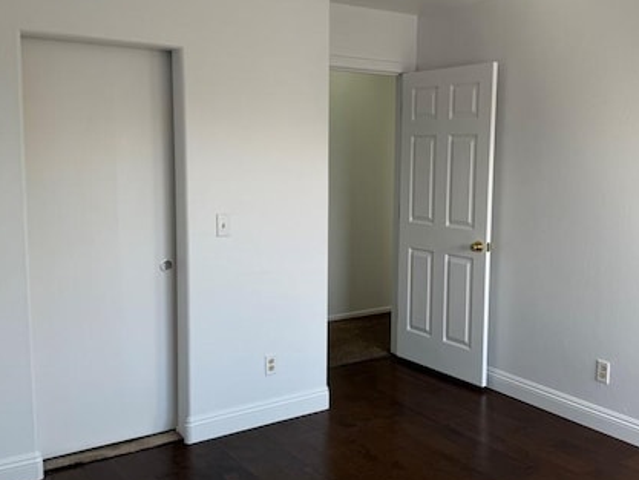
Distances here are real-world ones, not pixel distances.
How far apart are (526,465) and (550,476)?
0.14 metres

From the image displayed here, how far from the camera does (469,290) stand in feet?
13.5

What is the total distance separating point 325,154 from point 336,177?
2.01 metres

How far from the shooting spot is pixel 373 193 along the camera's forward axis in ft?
19.4

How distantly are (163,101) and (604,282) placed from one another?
2.44 m

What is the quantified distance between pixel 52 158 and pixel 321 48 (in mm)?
1492

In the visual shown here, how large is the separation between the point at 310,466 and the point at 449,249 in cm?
170

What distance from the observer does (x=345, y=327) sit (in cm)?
564

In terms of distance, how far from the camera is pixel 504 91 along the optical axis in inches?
154

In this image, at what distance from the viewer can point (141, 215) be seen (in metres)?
3.38

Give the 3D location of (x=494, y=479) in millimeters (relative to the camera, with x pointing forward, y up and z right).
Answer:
(3039, -1088, 796)

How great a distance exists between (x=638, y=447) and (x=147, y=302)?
259cm

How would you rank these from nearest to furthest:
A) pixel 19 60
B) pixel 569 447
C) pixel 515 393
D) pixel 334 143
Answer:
pixel 19 60 < pixel 569 447 < pixel 515 393 < pixel 334 143

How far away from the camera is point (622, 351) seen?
3.39 meters

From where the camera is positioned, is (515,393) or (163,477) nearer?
(163,477)

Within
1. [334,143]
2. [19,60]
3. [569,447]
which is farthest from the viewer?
[334,143]

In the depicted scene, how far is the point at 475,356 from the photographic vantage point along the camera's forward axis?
4128mm

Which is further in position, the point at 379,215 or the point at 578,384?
the point at 379,215

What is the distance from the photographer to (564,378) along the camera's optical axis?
3712 millimetres

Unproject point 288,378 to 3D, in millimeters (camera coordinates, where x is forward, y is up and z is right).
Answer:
(3775, -770, -169)

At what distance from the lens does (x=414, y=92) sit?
172 inches

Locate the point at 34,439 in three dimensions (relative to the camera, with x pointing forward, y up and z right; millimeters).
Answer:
(3044, -881, -1259)

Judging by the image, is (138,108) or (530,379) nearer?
(138,108)
